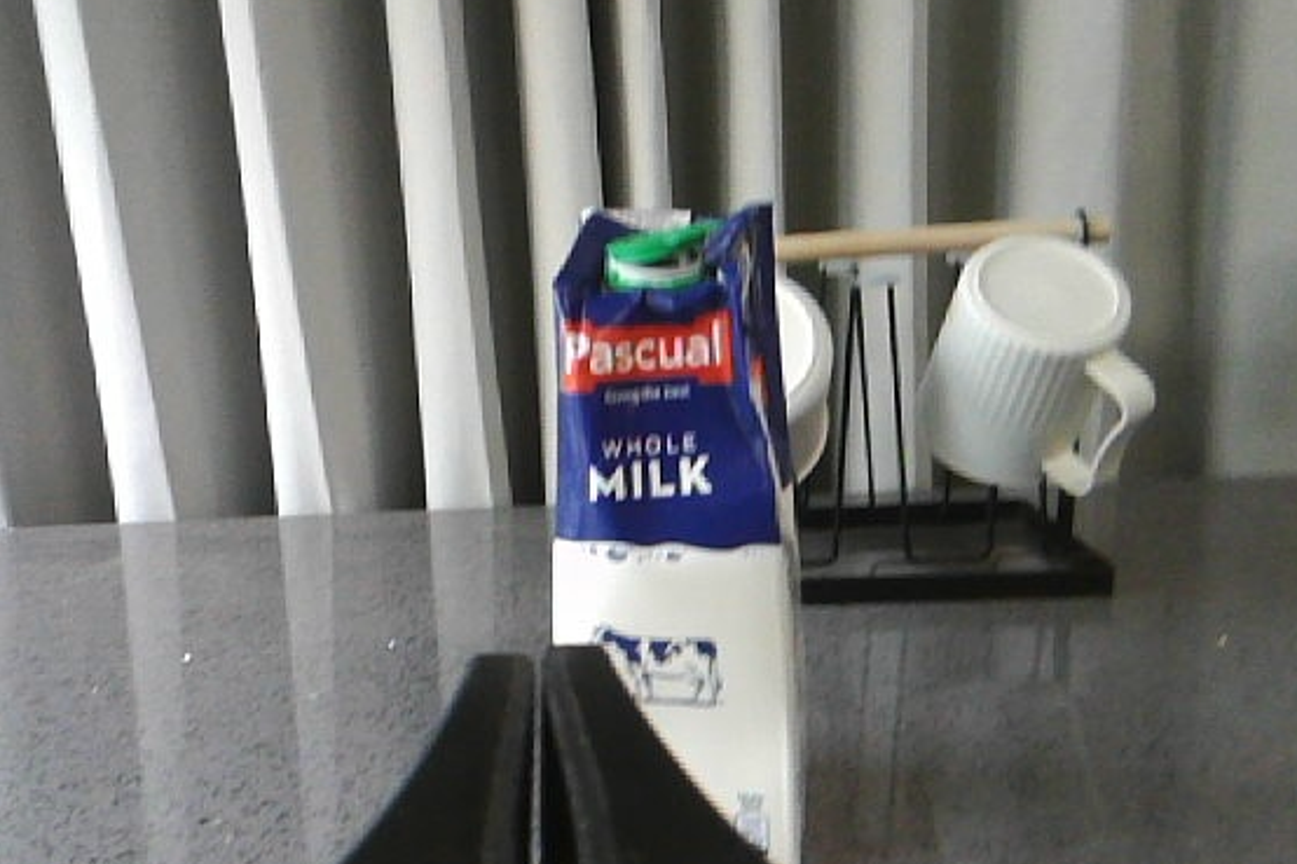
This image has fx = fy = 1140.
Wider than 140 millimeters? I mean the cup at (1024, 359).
No.
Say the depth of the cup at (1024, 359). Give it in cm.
53.3 centimeters.
